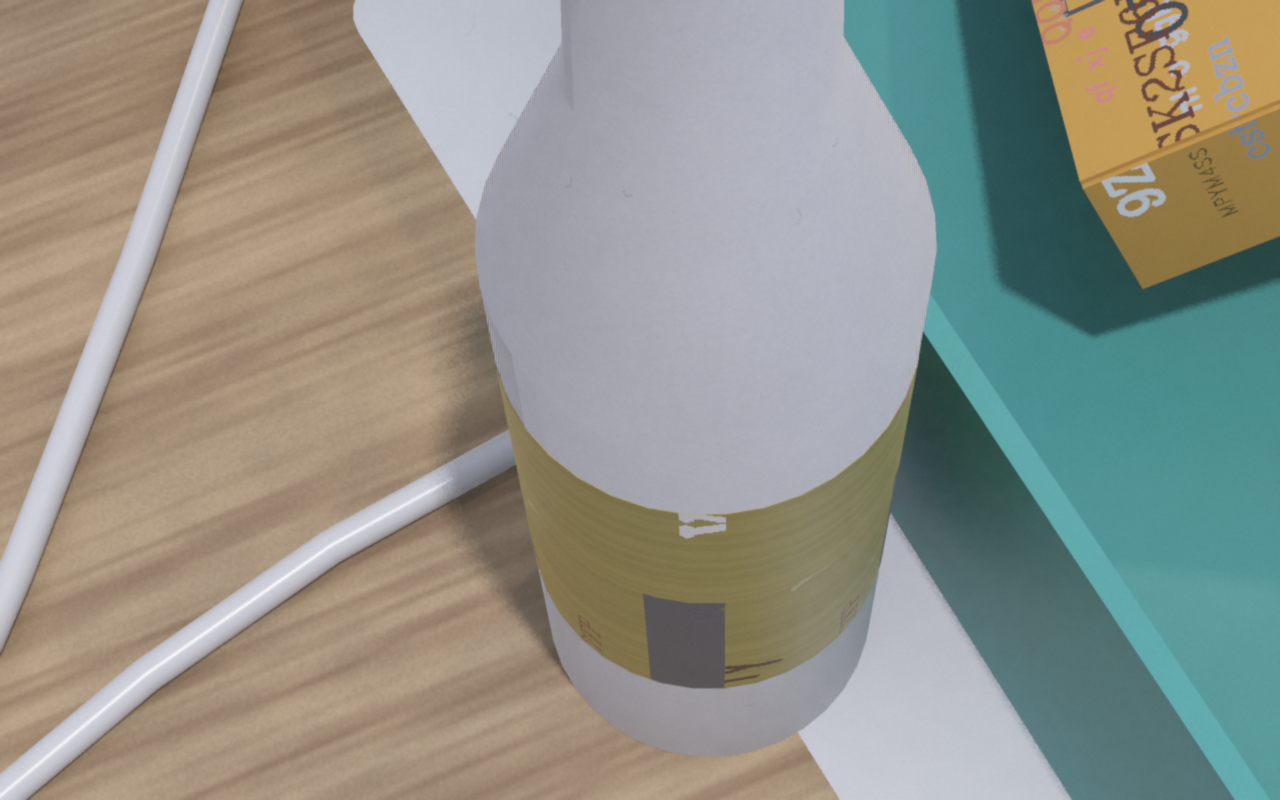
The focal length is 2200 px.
Input: Which sits in front relative to the camera, the surface at (985, 120) or the surface at (778, 578)?
Output: surface at (778, 578)
Input: How far away does the surface at (491, 295) sit from the point where this was shot? In cm, please. Number only.
Output: 28.0
Input: If you measured from the camera, would the surface at (655, 299) or the surface at (341, 32) be closer?
Output: surface at (655, 299)
Input: What depth would a depth sensor at the camera report for the surface at (1081, 196)? In cm, please. Number only.
Output: 44.1
